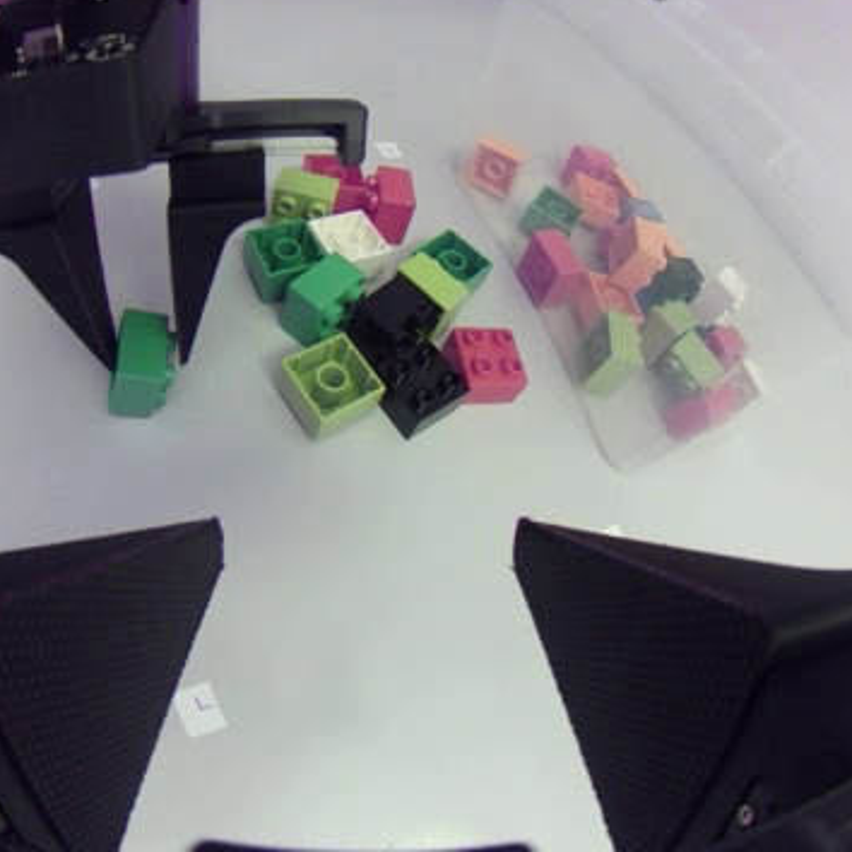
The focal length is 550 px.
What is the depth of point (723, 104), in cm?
14.1
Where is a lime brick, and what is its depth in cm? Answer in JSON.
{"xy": [328, 381], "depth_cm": 23.0}
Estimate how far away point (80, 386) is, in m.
0.215
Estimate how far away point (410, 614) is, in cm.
20.2
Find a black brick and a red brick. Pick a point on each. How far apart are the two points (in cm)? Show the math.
Black brick: at (410, 350), depth ≈ 24.0 cm
Red brick: at (487, 367), depth ≈ 24.8 cm
Offset across the image ≈ 3.7 cm
Depth offset = 24.8 − 24.0 = 0.8 cm
Total distance = √(offset across the image² + depth offset²) = √(3.7² + 0.8²) = 3.8 cm
